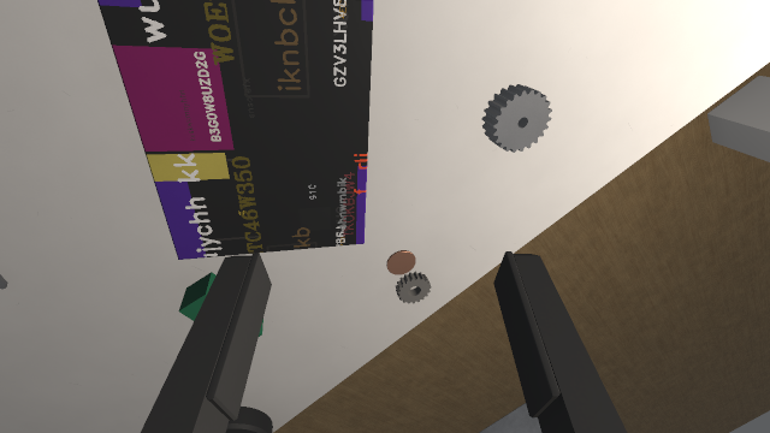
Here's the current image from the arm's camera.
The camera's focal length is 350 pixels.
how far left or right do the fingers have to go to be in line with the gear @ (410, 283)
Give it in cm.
About 2.3 centimetres right, I think.
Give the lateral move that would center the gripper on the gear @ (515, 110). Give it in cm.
My estimate is 8.5 centimetres right.
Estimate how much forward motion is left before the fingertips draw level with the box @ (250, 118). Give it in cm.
8.7 centimetres along the approach axis.
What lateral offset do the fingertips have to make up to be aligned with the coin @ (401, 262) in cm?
It comes to 1.5 centimetres right.
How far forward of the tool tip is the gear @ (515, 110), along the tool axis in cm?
I'd say 14.6 centimetres.
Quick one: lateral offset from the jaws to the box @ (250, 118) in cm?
Approximately 6.0 centimetres left.
